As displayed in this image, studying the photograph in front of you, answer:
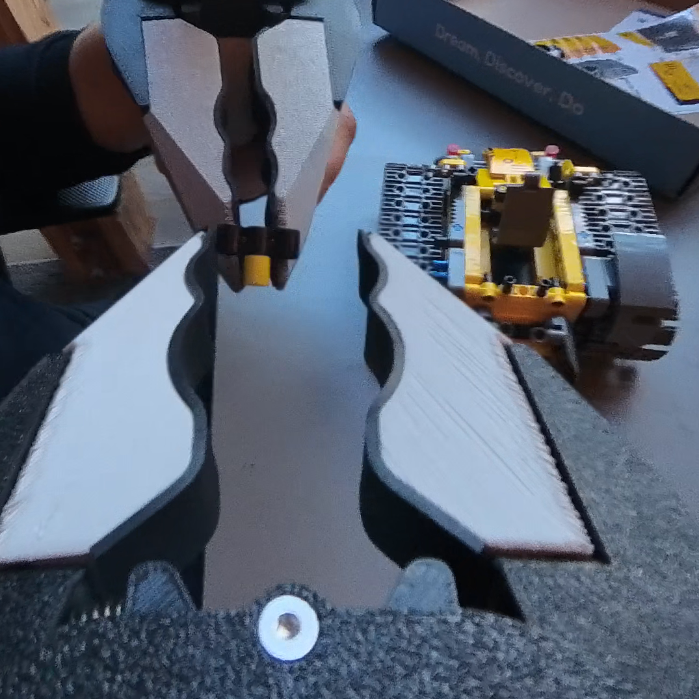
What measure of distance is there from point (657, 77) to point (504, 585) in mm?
508

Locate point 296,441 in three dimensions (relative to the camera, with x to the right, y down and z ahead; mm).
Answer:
(-32, 49, 297)

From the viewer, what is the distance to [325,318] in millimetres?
337

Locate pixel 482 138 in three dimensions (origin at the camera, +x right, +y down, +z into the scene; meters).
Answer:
(0.104, -0.173, 0.421)

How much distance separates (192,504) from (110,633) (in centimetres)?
2.0

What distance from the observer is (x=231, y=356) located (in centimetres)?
32.4

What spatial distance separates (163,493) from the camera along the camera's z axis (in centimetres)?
6.9

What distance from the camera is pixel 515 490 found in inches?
2.96

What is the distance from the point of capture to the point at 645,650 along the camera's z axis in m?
0.061

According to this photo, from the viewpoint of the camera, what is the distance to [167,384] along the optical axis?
84 mm

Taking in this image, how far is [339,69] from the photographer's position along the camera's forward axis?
17.3 centimetres

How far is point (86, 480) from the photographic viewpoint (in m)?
0.069

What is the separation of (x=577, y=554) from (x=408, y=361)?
0.122ft

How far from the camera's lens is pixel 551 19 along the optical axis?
1.649ft

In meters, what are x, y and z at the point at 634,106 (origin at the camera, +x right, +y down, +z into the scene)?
(0.184, -0.161, 0.351)
